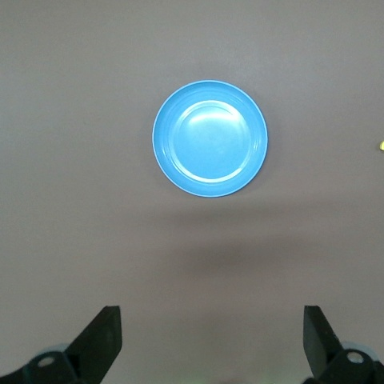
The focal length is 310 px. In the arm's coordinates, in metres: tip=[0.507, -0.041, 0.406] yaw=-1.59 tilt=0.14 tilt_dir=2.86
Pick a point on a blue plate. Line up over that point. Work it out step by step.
Blue plate: pixel (210, 138)
Spot straight below the gripper: (235, 181)
Offset right in the picture ≈ -0.041 m
Offset up in the picture ≈ 0.075 m
Picture right, in the arm's axes = (cos(yaw), sin(yaw)) = (cos(-1.59), sin(-1.59)) = (-0.019, -1.000)
Picture up, in the arm's axes = (-sin(yaw), cos(yaw)) = (1.000, -0.019)
Move = offset right * picture right + offset up * picture up = -0.041 * (-0.019, -1.000) + 0.075 * (1.000, -0.019) = (0.076, 0.040) m
Goal = tip + move = (0.507, -0.041) + (0.076, 0.040) = (0.583, -0.001) m
Length of the move = sqrt(0.076^2 + 0.040^2) = 0.086 m
Lined up before the move (within 0.02 m)? 0.086 >= 0.02, so no
